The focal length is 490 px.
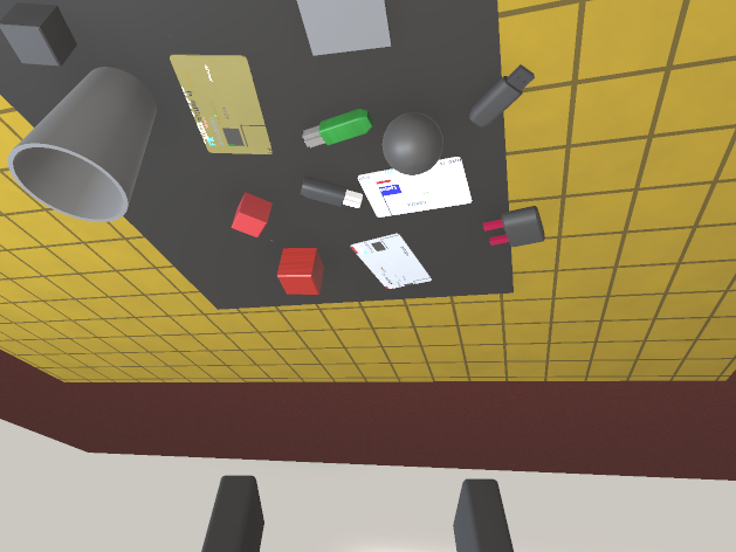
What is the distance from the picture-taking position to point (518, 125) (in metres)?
0.353

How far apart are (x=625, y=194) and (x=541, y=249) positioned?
0.091 metres

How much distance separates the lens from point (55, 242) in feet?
1.771

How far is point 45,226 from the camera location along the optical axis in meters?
0.515

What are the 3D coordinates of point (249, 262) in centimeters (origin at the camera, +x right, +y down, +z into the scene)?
(-12.8, -1.5, 53.3)

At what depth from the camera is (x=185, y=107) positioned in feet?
1.201

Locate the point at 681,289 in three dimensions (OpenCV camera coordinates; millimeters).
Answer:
(317, 14, 500)

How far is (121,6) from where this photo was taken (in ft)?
1.003

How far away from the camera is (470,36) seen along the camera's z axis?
30.1 centimetres

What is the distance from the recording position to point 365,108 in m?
0.352

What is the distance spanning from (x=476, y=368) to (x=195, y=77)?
1.753 ft

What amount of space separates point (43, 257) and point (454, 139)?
491mm

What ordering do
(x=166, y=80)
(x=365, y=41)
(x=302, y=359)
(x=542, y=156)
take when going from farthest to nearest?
(x=302, y=359), (x=542, y=156), (x=166, y=80), (x=365, y=41)

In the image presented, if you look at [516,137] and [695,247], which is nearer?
[516,137]

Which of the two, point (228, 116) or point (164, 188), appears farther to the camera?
point (164, 188)

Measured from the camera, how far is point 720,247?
441mm

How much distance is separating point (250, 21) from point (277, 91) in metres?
0.051
